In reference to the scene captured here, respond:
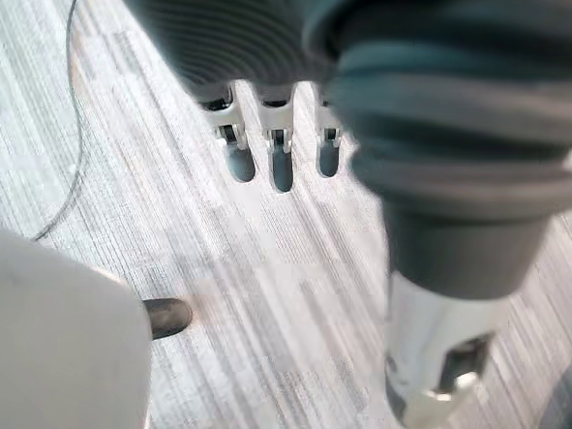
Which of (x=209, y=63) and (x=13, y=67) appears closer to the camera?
(x=209, y=63)

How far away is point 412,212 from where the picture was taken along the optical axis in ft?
0.20

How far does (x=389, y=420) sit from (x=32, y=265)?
688 millimetres

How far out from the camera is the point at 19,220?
490 millimetres

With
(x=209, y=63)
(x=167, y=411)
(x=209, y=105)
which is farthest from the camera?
(x=167, y=411)

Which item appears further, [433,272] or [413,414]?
[413,414]

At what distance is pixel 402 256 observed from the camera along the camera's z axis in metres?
0.07

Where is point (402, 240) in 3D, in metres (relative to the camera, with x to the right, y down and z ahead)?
(0.027, 0.006, 0.067)

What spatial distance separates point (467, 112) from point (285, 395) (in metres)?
0.62

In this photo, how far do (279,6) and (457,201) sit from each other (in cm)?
4.8

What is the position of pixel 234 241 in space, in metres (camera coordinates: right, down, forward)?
(-0.102, 0.055, 0.590)

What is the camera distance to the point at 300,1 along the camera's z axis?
50 mm

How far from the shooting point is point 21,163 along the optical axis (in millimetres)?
512

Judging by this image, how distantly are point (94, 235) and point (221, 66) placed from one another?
0.55 metres

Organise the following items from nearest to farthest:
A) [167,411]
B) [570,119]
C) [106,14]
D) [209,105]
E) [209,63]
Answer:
[570,119], [209,63], [209,105], [167,411], [106,14]

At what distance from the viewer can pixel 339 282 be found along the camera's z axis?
0.64m

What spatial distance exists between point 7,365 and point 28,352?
0.01 meters

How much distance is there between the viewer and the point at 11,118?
52.4cm

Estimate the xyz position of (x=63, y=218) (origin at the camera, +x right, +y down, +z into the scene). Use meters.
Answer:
(-0.375, 0.007, 0.510)

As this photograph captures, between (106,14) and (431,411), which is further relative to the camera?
(106,14)

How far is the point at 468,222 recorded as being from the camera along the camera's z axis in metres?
0.06

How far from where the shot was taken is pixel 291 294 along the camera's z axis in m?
0.60

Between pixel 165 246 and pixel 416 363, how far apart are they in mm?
537
